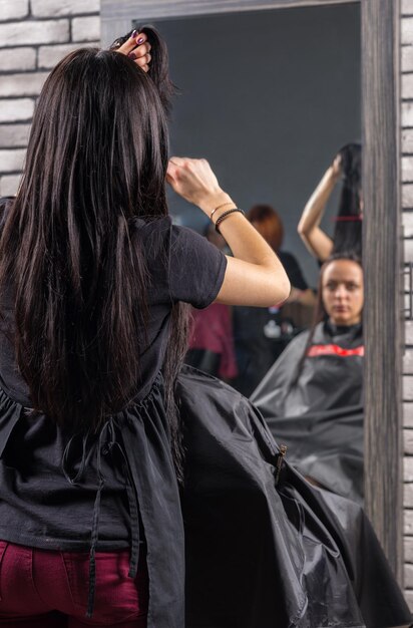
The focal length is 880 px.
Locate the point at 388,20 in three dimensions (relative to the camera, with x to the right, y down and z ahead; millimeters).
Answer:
(615, -990, 2967)

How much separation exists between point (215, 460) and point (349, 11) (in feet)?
5.99

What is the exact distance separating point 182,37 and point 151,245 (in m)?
1.94

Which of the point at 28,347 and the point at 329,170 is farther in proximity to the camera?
the point at 329,170

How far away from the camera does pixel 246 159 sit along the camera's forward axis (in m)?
3.11

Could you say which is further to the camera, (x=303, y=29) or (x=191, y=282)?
(x=303, y=29)

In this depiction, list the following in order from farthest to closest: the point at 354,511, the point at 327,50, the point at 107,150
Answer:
the point at 327,50, the point at 354,511, the point at 107,150

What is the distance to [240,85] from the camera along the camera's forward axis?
3109 millimetres

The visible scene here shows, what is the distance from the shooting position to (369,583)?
7.79 feet

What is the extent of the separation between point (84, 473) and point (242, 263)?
45cm

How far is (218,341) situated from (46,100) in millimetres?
1869

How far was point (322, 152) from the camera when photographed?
3035mm

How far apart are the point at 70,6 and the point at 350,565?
2.30m

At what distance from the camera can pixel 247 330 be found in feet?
10.5

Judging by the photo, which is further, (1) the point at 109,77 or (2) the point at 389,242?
(2) the point at 389,242

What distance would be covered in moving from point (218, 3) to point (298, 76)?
1.33ft

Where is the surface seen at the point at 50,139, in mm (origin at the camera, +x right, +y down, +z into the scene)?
(-254, -283, 1429)

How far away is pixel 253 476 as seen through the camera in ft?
6.14

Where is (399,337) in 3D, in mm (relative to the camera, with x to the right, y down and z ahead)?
(660, 81, 3006)

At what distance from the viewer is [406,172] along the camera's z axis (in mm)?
2982

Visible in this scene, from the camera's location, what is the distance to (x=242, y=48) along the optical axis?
3.10m

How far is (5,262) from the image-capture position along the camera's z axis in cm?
147

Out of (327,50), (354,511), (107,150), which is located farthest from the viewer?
(327,50)
